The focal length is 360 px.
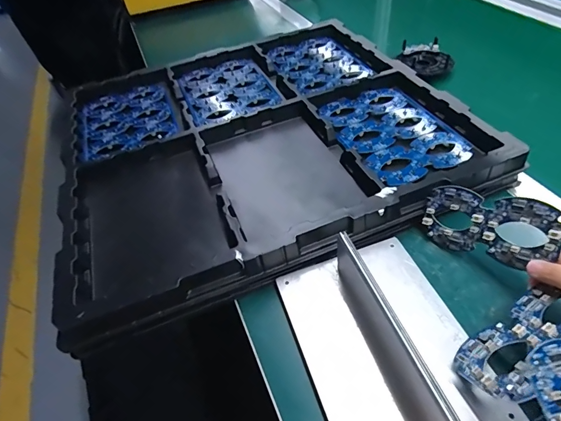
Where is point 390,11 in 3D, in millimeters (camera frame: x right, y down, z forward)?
(391, -699, 1303)

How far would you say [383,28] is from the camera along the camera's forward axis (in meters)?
1.308

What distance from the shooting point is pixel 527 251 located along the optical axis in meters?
0.317

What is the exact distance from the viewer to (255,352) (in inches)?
12.98

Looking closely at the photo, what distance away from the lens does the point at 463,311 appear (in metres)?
0.330

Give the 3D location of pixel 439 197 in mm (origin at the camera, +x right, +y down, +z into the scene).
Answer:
(169, -14, 376)

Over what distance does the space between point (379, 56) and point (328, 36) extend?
148 mm

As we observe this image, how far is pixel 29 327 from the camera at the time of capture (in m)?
1.193

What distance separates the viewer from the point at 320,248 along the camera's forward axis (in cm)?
37.3

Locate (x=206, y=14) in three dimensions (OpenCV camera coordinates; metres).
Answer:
(-0.199, -0.531, 1.030)

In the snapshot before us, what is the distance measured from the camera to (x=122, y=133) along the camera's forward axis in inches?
22.55

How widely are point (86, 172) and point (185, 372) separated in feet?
1.230

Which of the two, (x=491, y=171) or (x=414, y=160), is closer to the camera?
(x=491, y=171)

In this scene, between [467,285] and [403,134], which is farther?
[403,134]

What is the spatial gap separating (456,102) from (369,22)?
2.970 feet

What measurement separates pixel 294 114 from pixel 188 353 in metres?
0.445

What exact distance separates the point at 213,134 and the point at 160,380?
0.424 meters

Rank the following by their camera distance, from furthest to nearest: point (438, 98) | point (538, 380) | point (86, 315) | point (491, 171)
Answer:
point (438, 98) > point (491, 171) > point (86, 315) > point (538, 380)

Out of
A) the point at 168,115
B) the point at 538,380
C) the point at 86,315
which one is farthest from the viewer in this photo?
the point at 168,115

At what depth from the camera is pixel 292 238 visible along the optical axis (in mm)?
357

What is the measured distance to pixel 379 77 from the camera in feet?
1.900

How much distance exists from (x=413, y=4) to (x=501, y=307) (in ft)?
4.128
